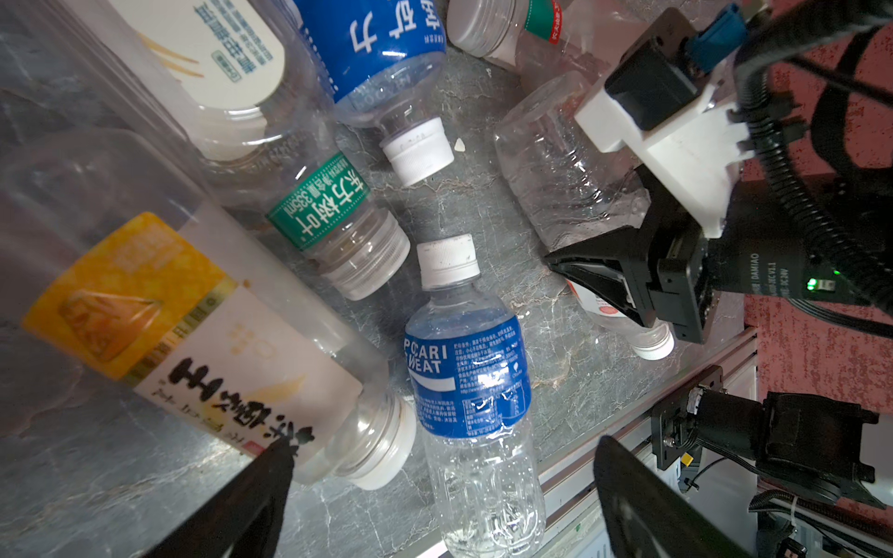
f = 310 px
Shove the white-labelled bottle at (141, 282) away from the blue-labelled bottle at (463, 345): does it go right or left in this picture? Left
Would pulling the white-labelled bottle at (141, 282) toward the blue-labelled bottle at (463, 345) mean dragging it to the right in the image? Yes
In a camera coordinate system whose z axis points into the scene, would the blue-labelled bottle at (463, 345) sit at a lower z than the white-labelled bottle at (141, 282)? No
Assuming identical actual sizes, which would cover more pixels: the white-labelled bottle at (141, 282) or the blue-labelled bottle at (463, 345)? The white-labelled bottle
